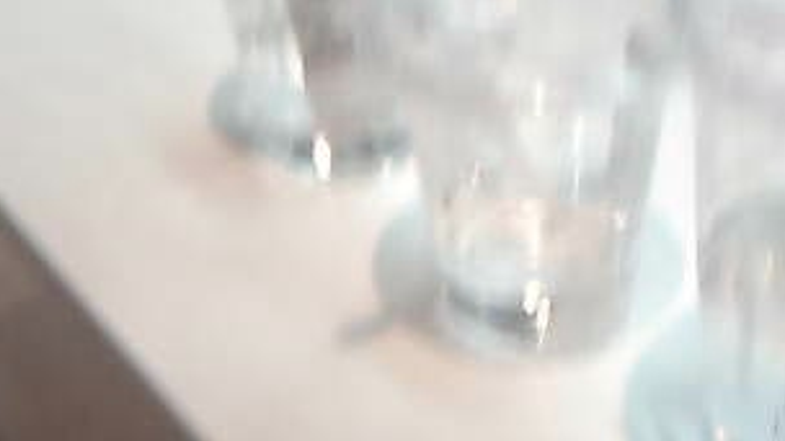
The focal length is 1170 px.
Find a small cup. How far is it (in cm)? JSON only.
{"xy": [530, 101], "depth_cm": 28.7}
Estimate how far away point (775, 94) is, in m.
0.214
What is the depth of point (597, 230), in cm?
31.7
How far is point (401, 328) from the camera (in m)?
0.360
